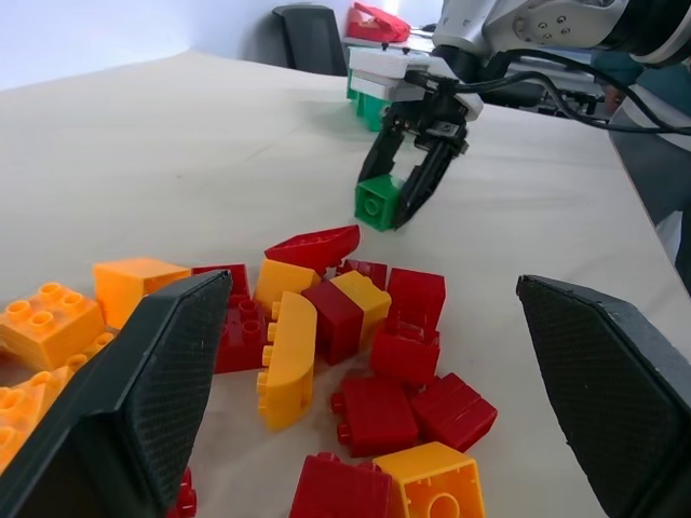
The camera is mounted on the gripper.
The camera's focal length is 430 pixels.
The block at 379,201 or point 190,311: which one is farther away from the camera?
The block at 379,201.

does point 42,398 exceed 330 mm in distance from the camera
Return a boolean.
False

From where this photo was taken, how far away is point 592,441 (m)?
~0.073 m.

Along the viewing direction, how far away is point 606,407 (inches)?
~2.7 in.

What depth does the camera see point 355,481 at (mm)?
~144 mm.

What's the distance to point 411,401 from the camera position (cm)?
~19.3 cm.

